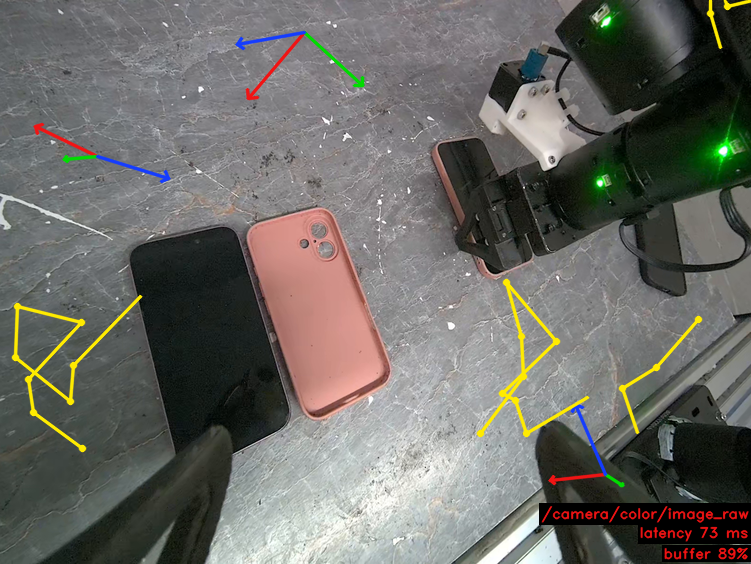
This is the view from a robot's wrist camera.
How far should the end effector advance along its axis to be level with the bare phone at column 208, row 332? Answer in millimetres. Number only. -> 121
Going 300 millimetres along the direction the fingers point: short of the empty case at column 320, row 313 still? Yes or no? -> no
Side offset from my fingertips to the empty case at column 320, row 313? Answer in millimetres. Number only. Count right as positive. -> -50
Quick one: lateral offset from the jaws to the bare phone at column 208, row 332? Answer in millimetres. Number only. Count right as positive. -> -123
